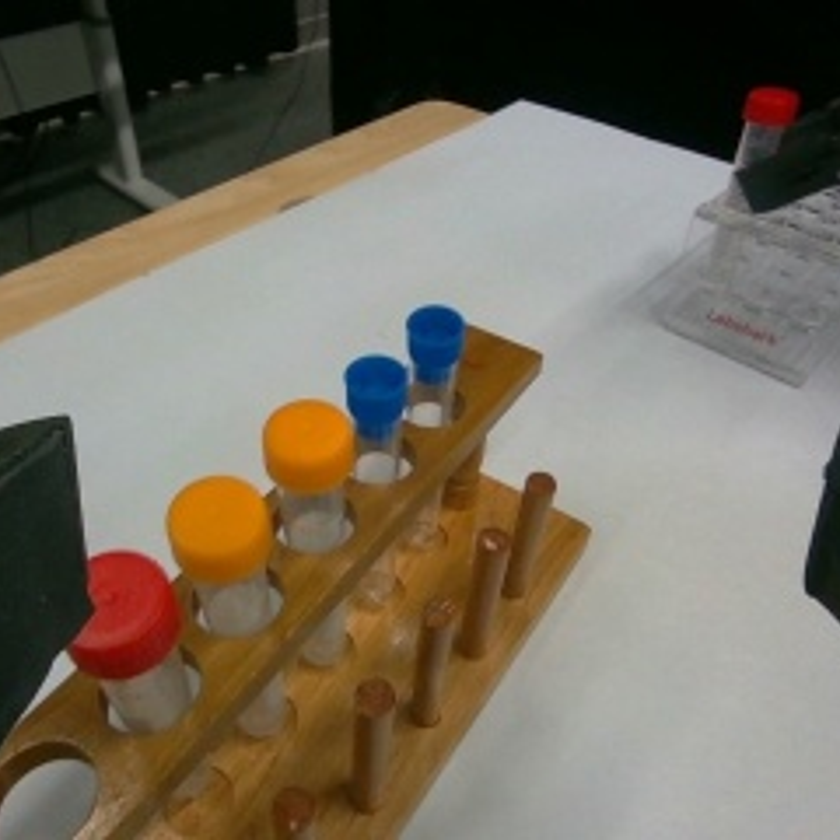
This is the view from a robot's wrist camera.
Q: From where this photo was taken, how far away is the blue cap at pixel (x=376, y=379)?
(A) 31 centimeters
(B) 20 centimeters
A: B
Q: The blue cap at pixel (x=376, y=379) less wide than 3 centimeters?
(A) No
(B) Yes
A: B
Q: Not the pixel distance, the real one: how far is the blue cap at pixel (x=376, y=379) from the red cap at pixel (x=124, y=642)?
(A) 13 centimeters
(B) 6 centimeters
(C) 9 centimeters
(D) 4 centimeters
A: C
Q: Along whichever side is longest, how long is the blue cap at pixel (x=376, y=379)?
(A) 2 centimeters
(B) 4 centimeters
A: A
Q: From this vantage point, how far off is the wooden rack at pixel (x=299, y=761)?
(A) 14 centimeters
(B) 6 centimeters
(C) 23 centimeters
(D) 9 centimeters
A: C
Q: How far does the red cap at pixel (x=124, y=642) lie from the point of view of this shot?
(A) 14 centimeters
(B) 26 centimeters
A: A
